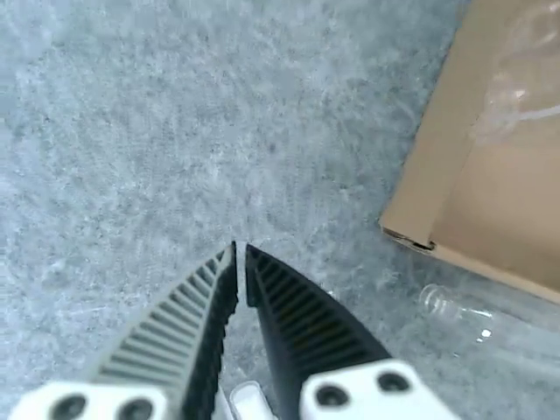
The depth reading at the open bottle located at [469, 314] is 0.228 m.
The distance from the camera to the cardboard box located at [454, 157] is 0.174 m.
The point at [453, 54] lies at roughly 0.211 m from the camera.
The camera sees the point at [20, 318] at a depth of 0.201 m.
